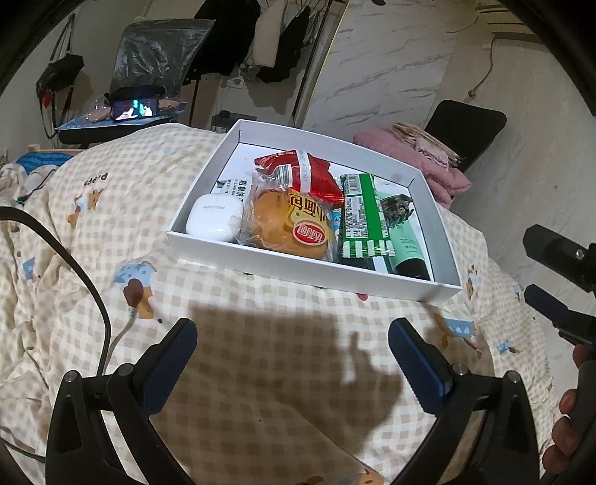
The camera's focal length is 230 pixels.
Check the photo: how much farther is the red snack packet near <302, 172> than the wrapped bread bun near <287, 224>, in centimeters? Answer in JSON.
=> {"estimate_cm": 4.7}
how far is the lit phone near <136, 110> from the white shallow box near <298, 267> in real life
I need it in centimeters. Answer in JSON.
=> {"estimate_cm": 78.1}
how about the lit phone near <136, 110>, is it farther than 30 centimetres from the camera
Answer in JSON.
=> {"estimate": true}
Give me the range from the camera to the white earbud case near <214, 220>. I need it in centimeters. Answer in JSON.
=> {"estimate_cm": 16.4}
